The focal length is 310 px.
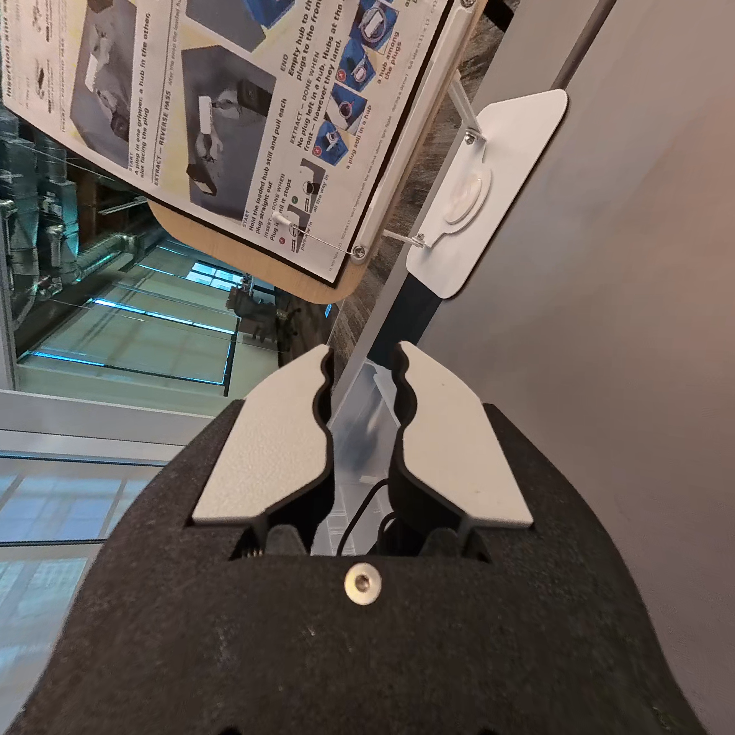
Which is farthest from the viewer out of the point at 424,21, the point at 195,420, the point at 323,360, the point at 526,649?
the point at 195,420

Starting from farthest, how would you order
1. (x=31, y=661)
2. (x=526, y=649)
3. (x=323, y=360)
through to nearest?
1. (x=31, y=661)
2. (x=323, y=360)
3. (x=526, y=649)

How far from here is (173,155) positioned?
0.292 m

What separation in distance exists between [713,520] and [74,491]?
3557mm

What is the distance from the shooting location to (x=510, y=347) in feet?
0.959

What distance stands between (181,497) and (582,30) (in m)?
0.489

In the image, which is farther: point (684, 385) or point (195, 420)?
point (195, 420)

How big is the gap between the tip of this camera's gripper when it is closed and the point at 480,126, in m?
0.427

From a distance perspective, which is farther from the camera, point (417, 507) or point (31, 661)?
point (31, 661)

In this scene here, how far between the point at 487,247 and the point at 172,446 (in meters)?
3.549

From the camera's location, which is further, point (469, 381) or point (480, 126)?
point (480, 126)

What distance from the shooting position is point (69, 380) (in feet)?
9.204

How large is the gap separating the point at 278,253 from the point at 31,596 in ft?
9.802

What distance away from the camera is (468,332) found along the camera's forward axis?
347 millimetres

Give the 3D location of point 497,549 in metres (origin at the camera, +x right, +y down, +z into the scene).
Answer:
(0.025, 0.034, 0.058)

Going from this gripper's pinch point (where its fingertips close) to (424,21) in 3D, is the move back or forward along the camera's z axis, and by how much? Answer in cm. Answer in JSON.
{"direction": "forward", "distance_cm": 9.0}

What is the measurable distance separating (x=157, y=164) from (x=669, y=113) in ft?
1.381

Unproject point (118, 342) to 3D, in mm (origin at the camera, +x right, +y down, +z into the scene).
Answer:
(-3310, -333, 4092)

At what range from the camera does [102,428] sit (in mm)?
2784

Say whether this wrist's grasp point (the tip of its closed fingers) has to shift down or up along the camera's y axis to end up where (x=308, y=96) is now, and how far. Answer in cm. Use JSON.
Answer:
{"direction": "up", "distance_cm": 22.5}

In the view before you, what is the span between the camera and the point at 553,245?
27.6 cm

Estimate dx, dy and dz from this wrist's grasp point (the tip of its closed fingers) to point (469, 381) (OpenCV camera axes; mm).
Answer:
(110, 24, 186)

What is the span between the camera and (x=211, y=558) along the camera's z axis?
0.056 metres

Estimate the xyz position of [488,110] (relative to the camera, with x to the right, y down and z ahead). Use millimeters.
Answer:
(155, -330, 396)

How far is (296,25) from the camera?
245 mm

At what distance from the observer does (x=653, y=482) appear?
0.183 m

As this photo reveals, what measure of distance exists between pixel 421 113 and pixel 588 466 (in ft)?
0.976
